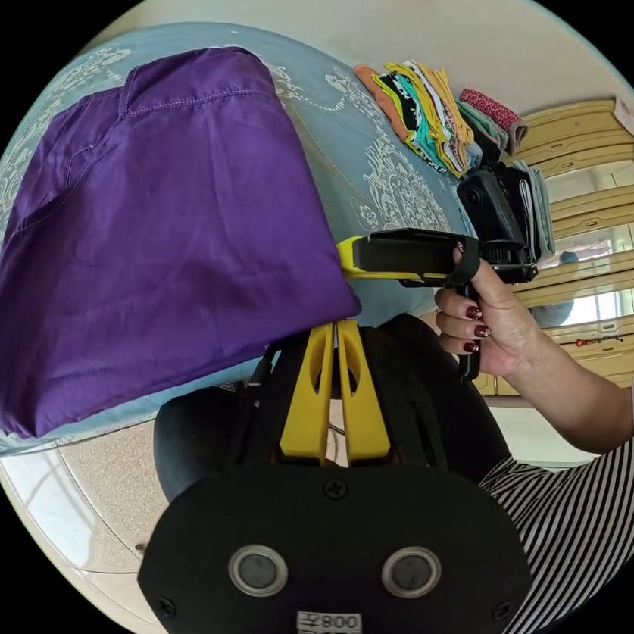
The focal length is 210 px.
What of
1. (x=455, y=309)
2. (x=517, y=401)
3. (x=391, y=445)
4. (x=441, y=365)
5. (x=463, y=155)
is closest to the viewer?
(x=391, y=445)

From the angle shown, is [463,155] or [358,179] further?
[463,155]

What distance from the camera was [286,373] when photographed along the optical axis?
89 millimetres

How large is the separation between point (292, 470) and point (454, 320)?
16.0 centimetres

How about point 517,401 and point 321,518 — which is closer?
point 321,518

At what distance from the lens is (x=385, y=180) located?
0.342 meters

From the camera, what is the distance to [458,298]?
14.2 cm

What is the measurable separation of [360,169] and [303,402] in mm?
371

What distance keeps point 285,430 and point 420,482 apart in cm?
4.6

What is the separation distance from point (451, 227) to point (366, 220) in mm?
380

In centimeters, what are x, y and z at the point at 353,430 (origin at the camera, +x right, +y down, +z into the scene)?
(1.2, 3.8, 6.5)

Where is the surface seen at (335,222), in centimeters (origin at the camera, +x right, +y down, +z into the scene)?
(2.1, -11.7, 25.0)

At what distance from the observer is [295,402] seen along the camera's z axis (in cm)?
7.6

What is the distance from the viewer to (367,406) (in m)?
0.073

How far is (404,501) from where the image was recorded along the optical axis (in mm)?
39

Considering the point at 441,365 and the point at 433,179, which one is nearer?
the point at 441,365

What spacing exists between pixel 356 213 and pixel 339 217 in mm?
36

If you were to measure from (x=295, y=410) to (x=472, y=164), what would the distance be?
1.021 metres

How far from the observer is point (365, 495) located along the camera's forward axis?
42 millimetres

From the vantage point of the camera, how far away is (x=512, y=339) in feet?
0.400

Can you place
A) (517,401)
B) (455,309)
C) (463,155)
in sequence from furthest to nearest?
(517,401)
(463,155)
(455,309)

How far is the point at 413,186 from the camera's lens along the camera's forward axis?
0.406 meters

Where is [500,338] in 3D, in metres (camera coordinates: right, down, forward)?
(0.144, 0.016, 0.128)
